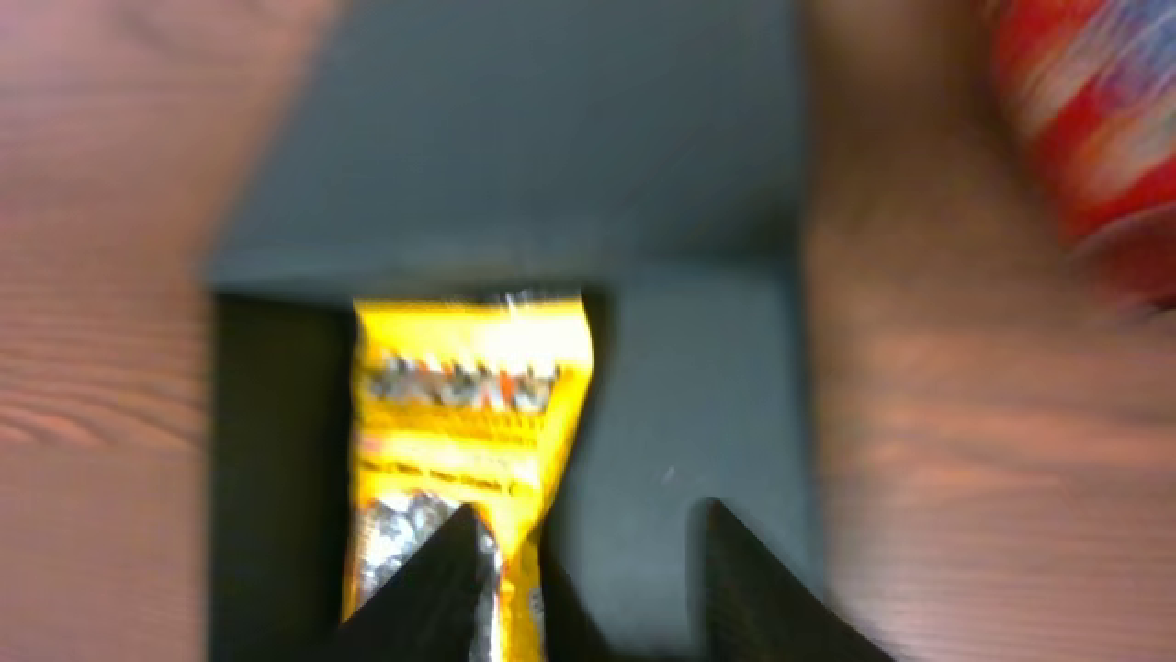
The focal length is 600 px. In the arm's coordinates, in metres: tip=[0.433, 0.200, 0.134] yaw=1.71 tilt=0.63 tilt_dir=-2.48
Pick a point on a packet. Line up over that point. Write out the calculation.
Packet: at (471, 376)
Going straight down, the gripper lands at: (709, 458)
Error right in the picture ≈ -0.089 m
Error up in the picture ≈ 0.031 m
Picture right, in the arm's axes = (cos(yaw), sin(yaw)) = (cos(1.71), sin(1.71)) = (-0.139, 0.990)
Picture up, in the arm's axes = (-sin(yaw), cos(yaw)) = (-0.990, -0.139)
Move = error right × picture right + error up × picture up = -0.089 × (-0.139, 0.990) + 0.031 × (-0.990, -0.139) = (-0.018, -0.092) m
Target = tip + move = (0.433, 0.200) + (-0.018, -0.092) = (0.415, 0.108) m
Length of the move = √((-0.018)² + (-0.092)²) = 0.094 m
Lined up before moving (within 0.02 m)? 0.094 ≥ 0.02, so no
